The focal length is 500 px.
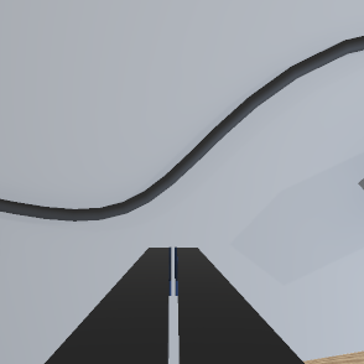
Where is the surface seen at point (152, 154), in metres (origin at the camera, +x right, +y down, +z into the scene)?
(-0.014, -0.014, 0.246)

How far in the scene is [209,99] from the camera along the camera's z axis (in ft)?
0.776

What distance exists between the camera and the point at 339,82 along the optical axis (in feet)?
0.767

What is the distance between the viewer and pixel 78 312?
278 millimetres

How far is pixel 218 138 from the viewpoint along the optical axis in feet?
0.777

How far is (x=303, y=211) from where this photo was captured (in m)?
0.256

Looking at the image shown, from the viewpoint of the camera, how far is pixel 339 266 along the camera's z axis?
0.267 metres

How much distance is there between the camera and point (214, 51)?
22.9cm

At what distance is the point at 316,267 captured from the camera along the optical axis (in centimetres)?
26.7

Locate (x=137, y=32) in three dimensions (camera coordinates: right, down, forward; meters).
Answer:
(-0.020, -0.067, 0.226)

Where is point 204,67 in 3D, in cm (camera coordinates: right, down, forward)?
(1.0, -5.2, 23.2)

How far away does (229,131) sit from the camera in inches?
9.53
